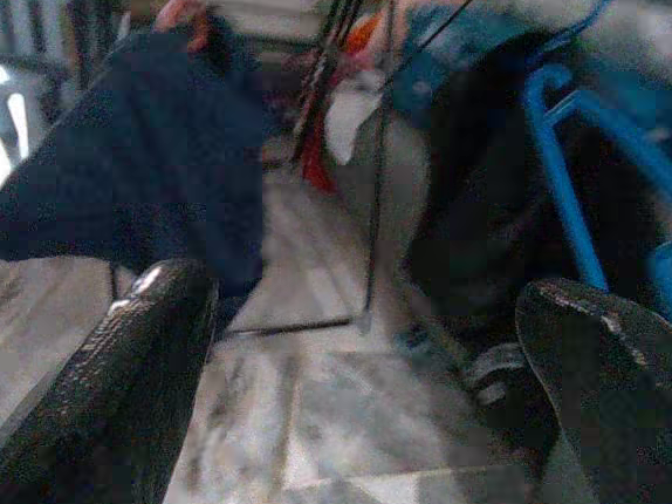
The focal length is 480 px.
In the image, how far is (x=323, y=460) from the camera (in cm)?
90.7

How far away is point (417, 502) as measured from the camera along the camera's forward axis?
872mm

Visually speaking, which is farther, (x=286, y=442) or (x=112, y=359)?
(x=286, y=442)

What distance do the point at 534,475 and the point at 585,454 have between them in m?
1.002

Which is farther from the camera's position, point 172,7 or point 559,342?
point 172,7

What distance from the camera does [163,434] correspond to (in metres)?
0.073

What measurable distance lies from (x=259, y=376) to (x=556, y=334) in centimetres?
99.9

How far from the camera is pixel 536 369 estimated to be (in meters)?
0.094

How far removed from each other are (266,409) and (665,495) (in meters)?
0.972

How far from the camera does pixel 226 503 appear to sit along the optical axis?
82.2cm

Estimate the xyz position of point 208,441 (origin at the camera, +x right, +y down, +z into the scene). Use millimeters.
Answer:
(-242, 360, 902)

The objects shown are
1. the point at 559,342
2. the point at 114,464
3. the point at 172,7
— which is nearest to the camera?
the point at 114,464

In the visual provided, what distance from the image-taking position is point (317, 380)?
1.046 meters

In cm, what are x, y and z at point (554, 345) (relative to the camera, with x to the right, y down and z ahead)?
(4.0, 1.7, 8.7)

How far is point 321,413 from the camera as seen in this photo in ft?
3.223

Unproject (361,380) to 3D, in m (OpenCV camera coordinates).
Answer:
(0.057, 0.288, 1.065)

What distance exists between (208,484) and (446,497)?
44.0 centimetres

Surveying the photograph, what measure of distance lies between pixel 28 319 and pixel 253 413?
541 millimetres

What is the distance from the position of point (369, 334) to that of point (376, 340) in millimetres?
23

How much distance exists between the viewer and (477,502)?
2.919 feet

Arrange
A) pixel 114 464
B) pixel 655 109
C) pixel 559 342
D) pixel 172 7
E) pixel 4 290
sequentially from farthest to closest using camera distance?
pixel 4 290 > pixel 655 109 > pixel 172 7 > pixel 559 342 > pixel 114 464

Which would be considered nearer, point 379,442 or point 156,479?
point 156,479

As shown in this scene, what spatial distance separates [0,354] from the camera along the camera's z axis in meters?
0.961
